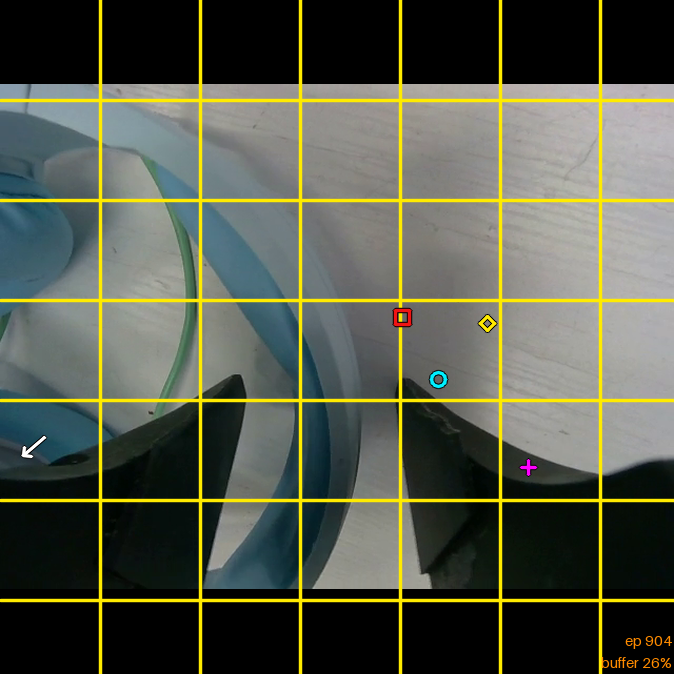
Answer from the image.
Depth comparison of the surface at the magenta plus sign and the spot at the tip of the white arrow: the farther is the spot at the tip of the white arrow.
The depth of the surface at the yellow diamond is 13.6 centimetres.
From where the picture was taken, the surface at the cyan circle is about 14.7 centimetres away.
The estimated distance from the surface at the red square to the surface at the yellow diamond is 2.8 centimetres.
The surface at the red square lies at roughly 14.2 centimetres from the camera.
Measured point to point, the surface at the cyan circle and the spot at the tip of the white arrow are 16.5 centimetres apart.
